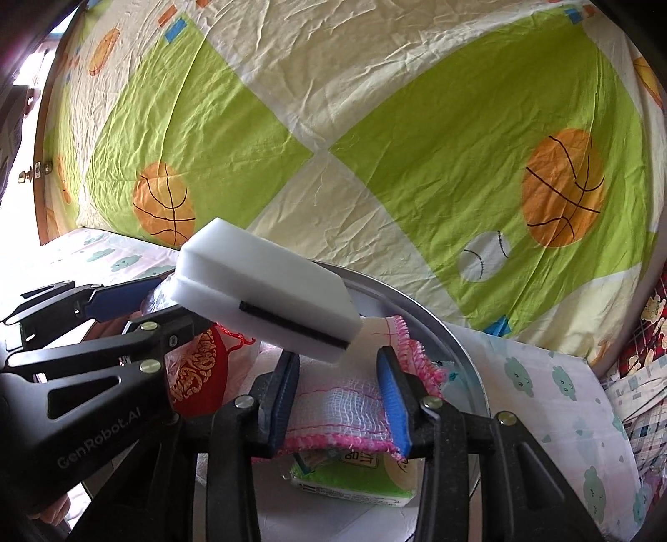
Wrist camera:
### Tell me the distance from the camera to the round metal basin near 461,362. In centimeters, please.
16.4 cm

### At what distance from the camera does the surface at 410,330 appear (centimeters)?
22.3 cm

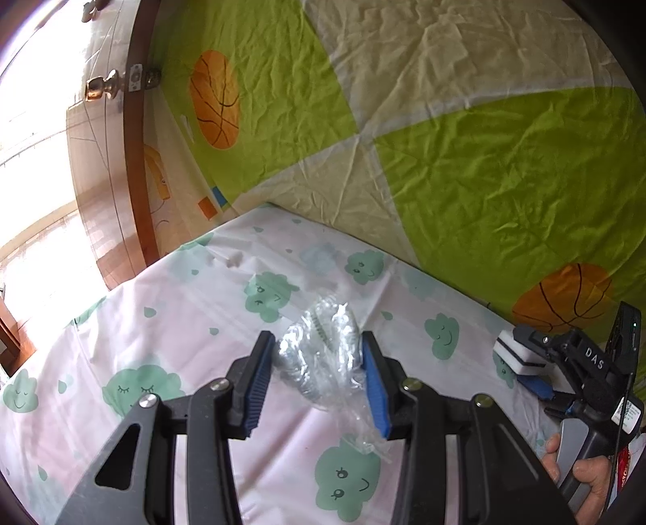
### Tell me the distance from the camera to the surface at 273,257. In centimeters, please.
26.8 cm

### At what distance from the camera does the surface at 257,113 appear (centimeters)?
25.8 cm

